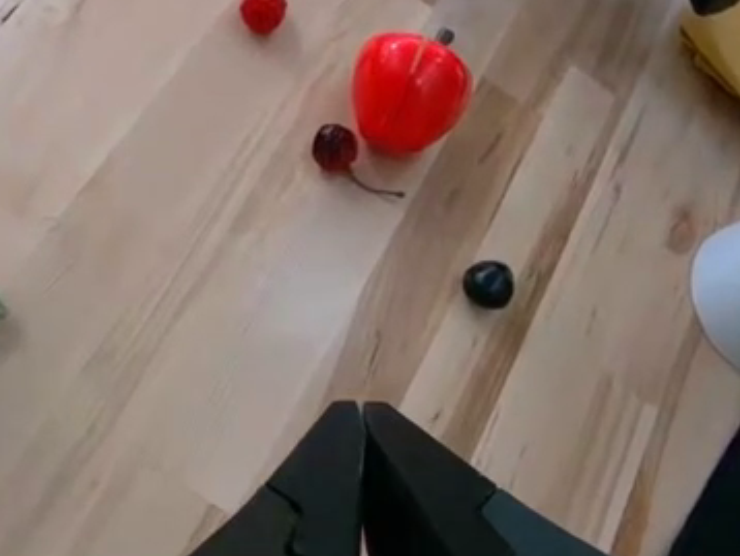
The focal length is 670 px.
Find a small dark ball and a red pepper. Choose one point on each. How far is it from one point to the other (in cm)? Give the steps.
Small dark ball: pixel (486, 280), depth ≈ 33.1 cm
Red pepper: pixel (414, 77), depth ≈ 31.0 cm
Gap in the image plane ≈ 10.1 cm
Depth gap = 33.1 - 31.0 = 2.1 cm
Straight-line distance = sqrt(gap in the image plane^2 + depth gap^2) = sqrt(10.1^2 + 2.1^2) = 10.3 cm
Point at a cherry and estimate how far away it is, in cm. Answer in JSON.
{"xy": [335, 147], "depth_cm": 32.5}
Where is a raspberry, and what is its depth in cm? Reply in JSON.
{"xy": [261, 1], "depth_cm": 33.1}
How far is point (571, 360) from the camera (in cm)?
35.6
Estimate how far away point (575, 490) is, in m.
0.338
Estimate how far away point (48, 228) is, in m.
0.294
